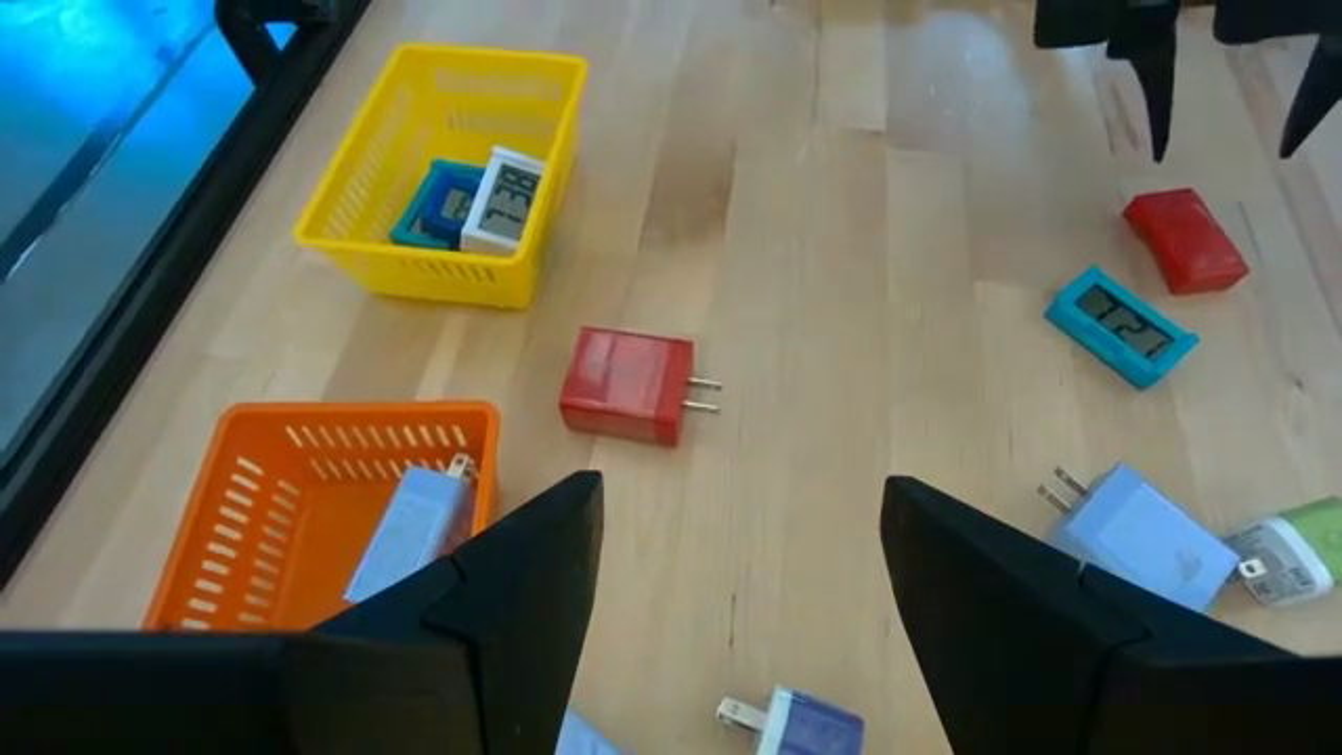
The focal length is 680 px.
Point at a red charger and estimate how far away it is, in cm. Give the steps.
Location: (632, 378)
Opposite edges: (633, 440), (650, 336)
Apparent span = sqrt((650 - 633)^2 + (440 - 336)^2) = 105 px
Real span: about 5.0 cm
Distance from the camera = focal length * real span / apparent span = 680 * 5.0 / 105 = 32.4 cm
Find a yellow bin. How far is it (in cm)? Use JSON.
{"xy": [458, 101], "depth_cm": 41.1}
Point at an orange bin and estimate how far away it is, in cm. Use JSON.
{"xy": [309, 460], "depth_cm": 29.6}
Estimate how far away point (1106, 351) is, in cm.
34.2
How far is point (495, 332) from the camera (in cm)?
35.9
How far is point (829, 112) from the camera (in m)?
0.443
